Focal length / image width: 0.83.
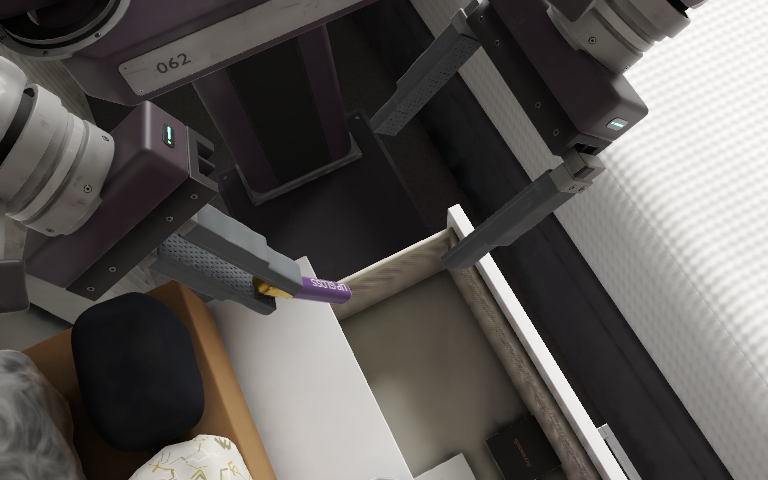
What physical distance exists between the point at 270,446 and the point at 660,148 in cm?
66.2

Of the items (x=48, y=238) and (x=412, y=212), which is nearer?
(x=48, y=238)

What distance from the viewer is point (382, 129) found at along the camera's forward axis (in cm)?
48.1

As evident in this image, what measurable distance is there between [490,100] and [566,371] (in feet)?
2.282

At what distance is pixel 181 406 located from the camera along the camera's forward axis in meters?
0.548

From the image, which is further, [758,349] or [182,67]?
[758,349]

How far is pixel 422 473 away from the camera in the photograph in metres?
0.824

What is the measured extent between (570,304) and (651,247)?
1.396 ft

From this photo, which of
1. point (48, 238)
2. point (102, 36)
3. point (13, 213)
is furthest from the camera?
point (102, 36)

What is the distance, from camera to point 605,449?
67.7 cm

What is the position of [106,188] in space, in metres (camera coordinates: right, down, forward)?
(-0.143, -0.026, 0.330)

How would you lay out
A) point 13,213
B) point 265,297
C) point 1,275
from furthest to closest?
point 265,297
point 13,213
point 1,275

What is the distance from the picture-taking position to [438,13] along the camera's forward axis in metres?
1.222

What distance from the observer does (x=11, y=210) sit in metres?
0.317

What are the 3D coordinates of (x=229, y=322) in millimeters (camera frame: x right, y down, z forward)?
(-178, 95, 740)

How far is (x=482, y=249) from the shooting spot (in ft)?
1.391

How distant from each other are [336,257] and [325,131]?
0.271 meters

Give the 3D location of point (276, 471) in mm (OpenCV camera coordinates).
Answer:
(-113, 243, 673)

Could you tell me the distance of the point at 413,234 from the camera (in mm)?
1406

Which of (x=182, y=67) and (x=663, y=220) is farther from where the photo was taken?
(x=663, y=220)

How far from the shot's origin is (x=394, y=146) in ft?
5.826

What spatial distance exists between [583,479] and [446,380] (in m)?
0.212

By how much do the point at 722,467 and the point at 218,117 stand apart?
1026mm
